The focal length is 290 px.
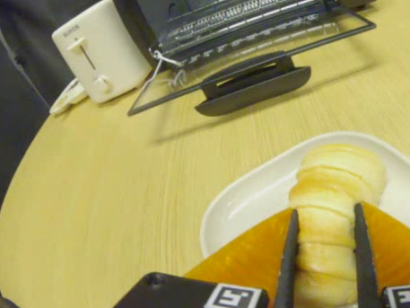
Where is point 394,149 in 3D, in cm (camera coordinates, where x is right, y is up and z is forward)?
(11.4, -0.1, 15.0)

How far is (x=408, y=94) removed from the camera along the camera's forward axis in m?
0.175

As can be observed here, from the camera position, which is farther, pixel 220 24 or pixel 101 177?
pixel 220 24

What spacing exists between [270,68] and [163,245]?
194 millimetres

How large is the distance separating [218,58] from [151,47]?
0.320ft

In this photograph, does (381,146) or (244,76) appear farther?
(244,76)

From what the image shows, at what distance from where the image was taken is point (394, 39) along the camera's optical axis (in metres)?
0.229

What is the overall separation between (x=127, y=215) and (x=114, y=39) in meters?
0.289

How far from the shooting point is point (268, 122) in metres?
0.240

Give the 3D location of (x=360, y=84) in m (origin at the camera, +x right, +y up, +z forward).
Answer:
(0.130, 0.066, 0.211)

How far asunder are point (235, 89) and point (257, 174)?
10.5cm

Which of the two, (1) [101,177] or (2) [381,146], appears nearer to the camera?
(2) [381,146]

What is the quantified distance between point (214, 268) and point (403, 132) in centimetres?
15.3

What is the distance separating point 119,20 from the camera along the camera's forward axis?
0.374 m

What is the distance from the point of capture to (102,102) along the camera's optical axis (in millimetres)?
496

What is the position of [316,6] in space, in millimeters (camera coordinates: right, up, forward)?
(137, 225, 317)

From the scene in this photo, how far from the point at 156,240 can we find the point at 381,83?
0.234 m

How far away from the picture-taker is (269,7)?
35.0 cm

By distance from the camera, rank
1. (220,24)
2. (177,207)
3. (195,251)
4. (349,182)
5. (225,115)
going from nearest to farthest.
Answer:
1. (349,182)
2. (195,251)
3. (177,207)
4. (225,115)
5. (220,24)

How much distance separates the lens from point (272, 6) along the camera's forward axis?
13.76 inches

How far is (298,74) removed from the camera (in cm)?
23.4

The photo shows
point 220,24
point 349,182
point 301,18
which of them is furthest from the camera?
point 220,24

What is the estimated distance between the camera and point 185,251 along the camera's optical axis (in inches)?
7.61
